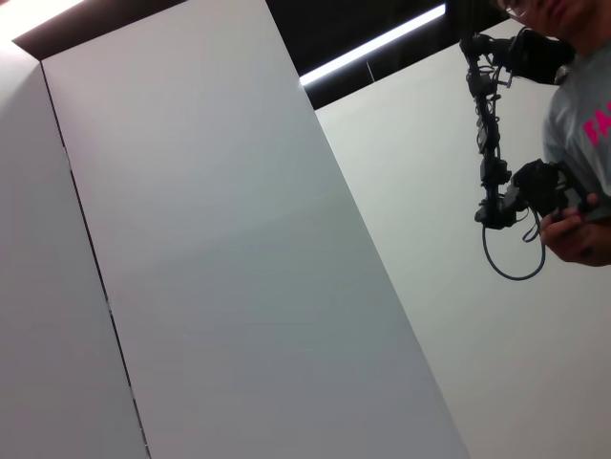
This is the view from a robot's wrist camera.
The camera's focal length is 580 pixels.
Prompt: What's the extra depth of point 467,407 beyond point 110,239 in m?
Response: By about 1.57 m.

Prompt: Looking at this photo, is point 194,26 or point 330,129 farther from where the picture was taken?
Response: Point 330,129 is the farther one.

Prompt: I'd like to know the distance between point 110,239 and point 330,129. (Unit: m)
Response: Around 2.37 m.

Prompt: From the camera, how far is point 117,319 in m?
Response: Somewhere near 0.85 m.

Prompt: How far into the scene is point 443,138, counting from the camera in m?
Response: I'd estimate 2.88 m.

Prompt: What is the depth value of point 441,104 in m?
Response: 2.95 m.

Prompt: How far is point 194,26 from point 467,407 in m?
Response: Close to 2.04 m.

